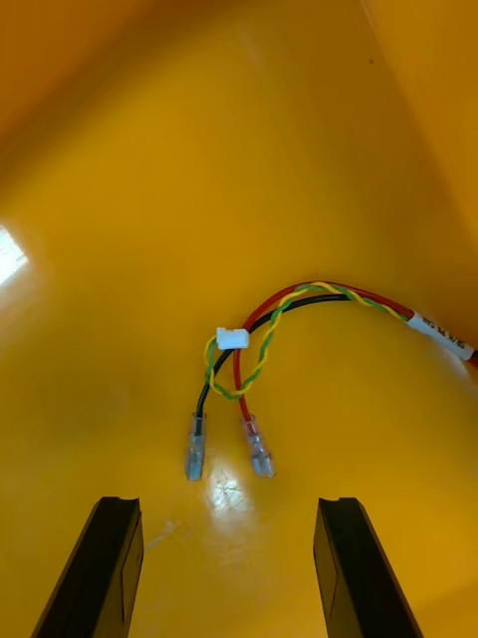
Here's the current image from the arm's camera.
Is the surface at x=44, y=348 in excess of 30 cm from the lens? No.
